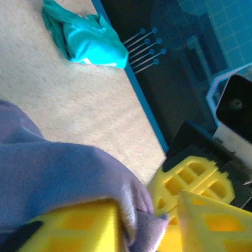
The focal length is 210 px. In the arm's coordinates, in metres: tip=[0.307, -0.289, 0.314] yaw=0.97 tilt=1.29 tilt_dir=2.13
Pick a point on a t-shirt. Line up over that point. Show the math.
T-shirt: pixel (47, 173)
Where the gripper would land: (135, 203)
Offset right in the picture ~ -0.040 m
Offset up in the picture ~ 0.005 m
Picture right, in the arm's axes = (cos(yaw), sin(yaw)) = (cos(0.97), sin(0.97)) = (0.565, 0.825)
Picture up, in the arm's axes = (-sin(yaw), cos(yaw)) = (-0.825, 0.565)
Move = offset right * picture right + offset up * picture up = -0.040 * (0.565, 0.825) + 0.005 * (-0.825, 0.565) = (-0.027, -0.030) m
Target = tip + move = (0.307, -0.289) + (-0.027, -0.030) = (0.280, -0.319) m
Distance to move = sqrt((-0.027)**2 + (-0.030)**2) = 0.040 m
Lined up to begin with (within 0.02 m)? 0.040 >= 0.02, so no
